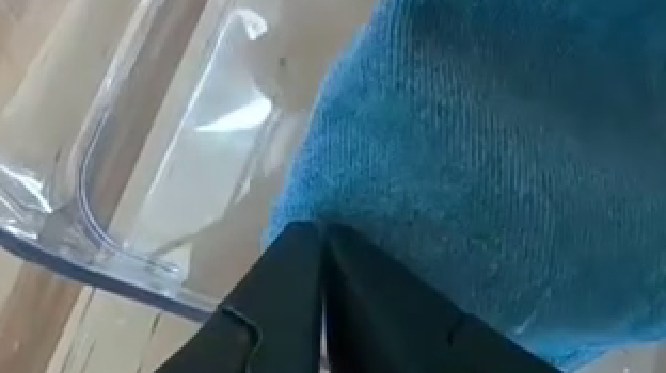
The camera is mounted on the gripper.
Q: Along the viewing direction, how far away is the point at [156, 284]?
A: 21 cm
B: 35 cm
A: A
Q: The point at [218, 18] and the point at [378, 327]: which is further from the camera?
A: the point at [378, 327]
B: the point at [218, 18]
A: B
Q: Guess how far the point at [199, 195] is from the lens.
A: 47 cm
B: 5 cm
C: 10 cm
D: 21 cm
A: D
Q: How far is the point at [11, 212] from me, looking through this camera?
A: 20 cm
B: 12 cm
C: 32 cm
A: A
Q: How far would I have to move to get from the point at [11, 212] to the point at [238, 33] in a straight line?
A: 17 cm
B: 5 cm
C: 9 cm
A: C
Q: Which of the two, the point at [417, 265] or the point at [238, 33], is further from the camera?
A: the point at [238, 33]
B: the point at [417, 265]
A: A
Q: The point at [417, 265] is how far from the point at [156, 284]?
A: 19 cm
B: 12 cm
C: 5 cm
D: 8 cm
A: B
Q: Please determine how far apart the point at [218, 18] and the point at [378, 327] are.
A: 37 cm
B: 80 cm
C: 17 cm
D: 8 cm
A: C
